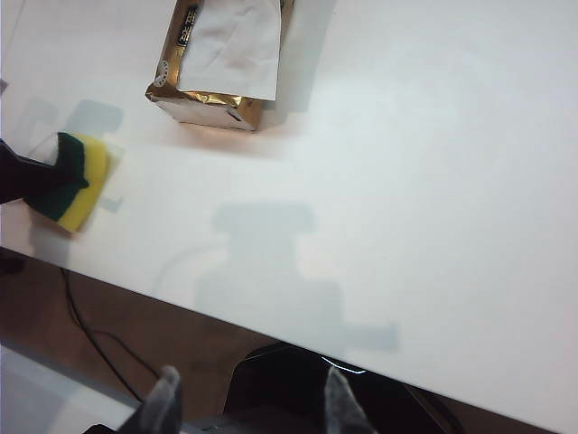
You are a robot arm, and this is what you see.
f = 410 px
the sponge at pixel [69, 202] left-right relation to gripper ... left
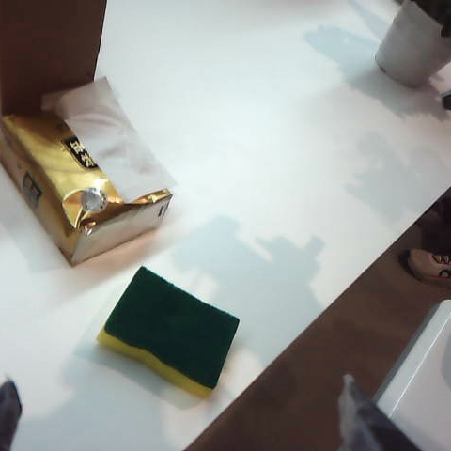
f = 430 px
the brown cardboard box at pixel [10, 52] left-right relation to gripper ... left
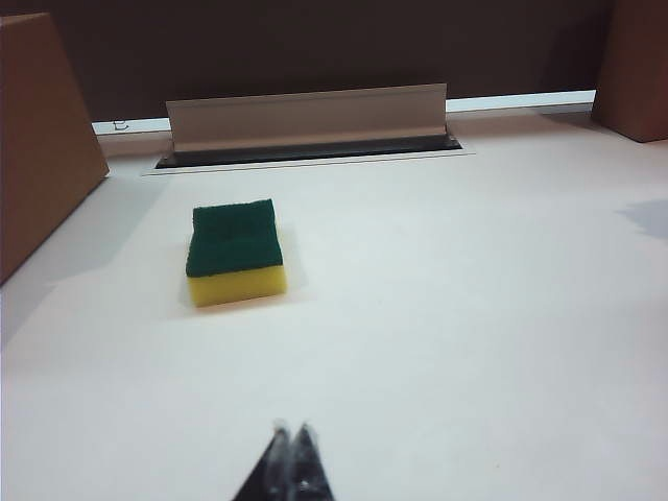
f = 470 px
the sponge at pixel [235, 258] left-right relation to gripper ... left
